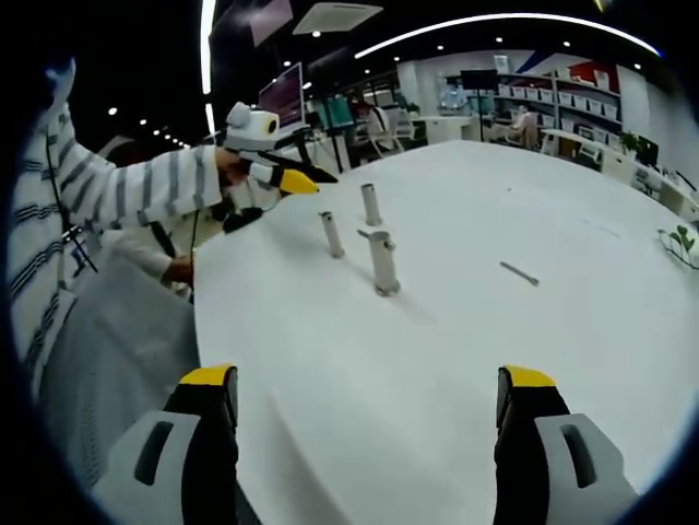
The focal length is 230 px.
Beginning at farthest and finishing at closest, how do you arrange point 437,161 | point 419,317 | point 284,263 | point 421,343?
point 437,161
point 284,263
point 419,317
point 421,343

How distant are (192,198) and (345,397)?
344mm

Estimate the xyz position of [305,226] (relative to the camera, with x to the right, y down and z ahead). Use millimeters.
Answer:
(-104, -75, 418)

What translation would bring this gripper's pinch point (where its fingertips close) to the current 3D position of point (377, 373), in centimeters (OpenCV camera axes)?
(0.9, 2.2, 4.3)

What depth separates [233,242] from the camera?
44.6 centimetres

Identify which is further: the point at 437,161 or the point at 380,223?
the point at 437,161

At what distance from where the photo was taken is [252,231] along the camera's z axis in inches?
18.30

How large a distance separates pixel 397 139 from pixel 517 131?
249.0 centimetres

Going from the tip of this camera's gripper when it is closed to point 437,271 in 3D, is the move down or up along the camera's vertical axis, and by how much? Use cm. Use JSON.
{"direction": "up", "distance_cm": 5.7}

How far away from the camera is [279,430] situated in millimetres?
138

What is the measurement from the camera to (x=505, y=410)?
0.066 metres

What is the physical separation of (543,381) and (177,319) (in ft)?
1.262

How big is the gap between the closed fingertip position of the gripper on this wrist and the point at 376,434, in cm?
5.4

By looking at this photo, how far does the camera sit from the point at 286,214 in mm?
497

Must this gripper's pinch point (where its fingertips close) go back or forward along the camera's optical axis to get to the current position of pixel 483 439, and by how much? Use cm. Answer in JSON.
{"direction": "back", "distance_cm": 2.0}

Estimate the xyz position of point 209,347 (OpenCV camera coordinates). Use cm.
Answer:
(-18.0, 9.4, 21.8)

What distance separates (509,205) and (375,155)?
2.209 metres

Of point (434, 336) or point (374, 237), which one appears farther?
point (374, 237)

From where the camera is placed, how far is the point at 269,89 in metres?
0.671

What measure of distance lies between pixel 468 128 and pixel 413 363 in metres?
4.164

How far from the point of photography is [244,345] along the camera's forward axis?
8.49 inches

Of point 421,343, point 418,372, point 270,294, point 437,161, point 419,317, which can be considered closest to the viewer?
point 418,372

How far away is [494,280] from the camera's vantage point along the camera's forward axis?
21.8 cm

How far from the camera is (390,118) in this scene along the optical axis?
223.4cm

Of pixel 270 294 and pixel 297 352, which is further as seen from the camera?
pixel 270 294

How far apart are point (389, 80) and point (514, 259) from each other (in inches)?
247.85

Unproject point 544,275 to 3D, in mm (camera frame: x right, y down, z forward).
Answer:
(208, 9, 203)
